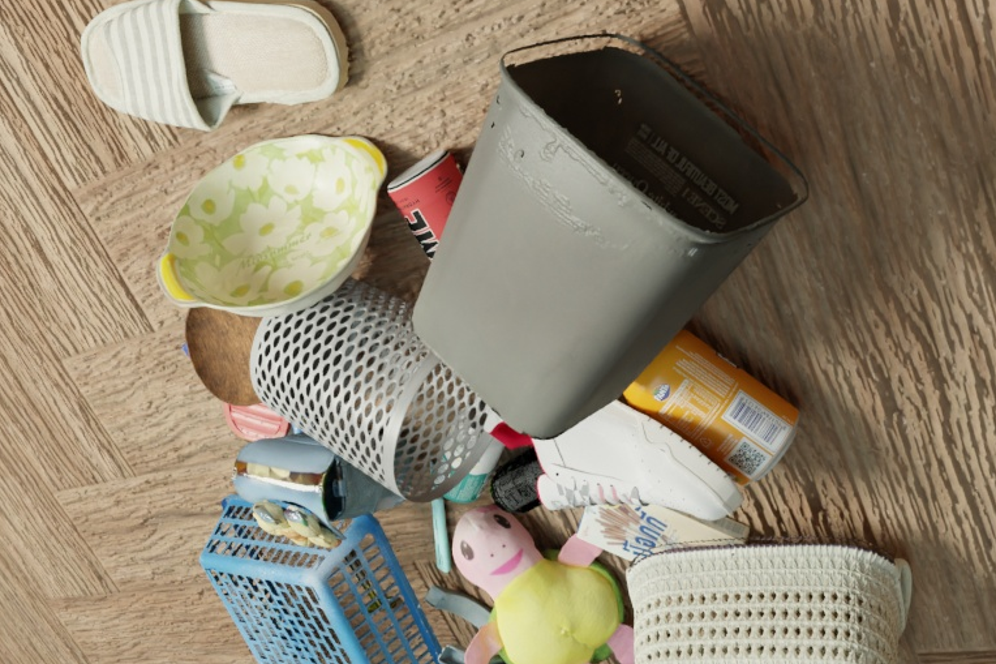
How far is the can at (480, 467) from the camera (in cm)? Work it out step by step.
Edges: (489, 408), (456, 504)
Actual size ≈ 9.8 cm
Apparent size = √((489 - 456)² + (504 - 408)²) = 102 px
Focal length ≈ 1200 px
Distance = focal length × actual size / apparent size = 1200 × 9.8 / 102 = 115.3 cm
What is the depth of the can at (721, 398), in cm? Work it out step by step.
Edges: (651, 362), (783, 457)
Actual size ≈ 13.5 cm
Apparent size = √((783 - 651)² + (457 - 362)²) = 163 px
Distance = focal length × actual size / apparent size = 1200 × 13.5 / 163 = 99.4 cm
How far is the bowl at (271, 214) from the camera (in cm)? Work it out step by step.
Edges: (172, 223), (373, 221)
Actual size ≈ 17.4 cm
Apparent size = √((373 - 172)² + (223 - 221)²) = 201 px
Distance = focal length × actual size / apparent size = 1200 × 17.4 / 201 = 103.9 cm
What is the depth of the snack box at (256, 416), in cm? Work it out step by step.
Edges: (180, 347), (298, 435)
Actual size ≈ 15.4 cm
Apparent size = √((298 - 180)² + (435 - 347)²) = 147 px
Distance = focal length × actual size / apparent size = 1200 × 15.4 / 147 = 125.7 cm
